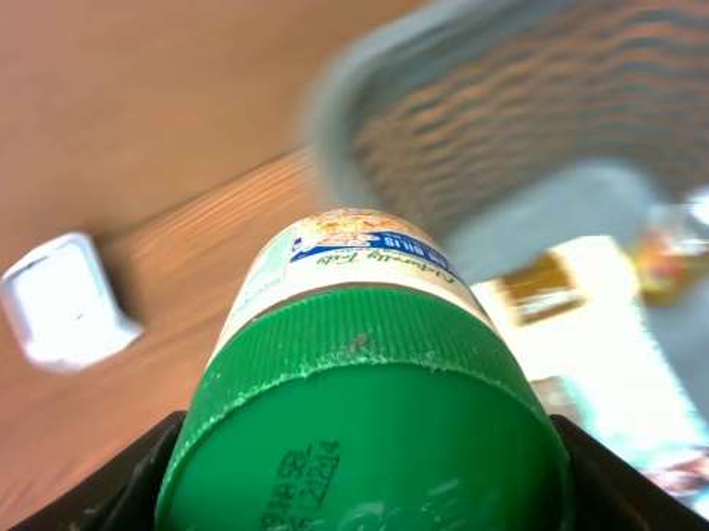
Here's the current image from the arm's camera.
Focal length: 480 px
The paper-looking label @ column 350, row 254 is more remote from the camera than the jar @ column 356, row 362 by 3 cm.
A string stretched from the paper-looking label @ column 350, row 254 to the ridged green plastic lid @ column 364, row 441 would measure 4 cm.
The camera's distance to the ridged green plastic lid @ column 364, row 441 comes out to 6 cm.
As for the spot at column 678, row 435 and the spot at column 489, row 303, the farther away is the spot at column 489, row 303.
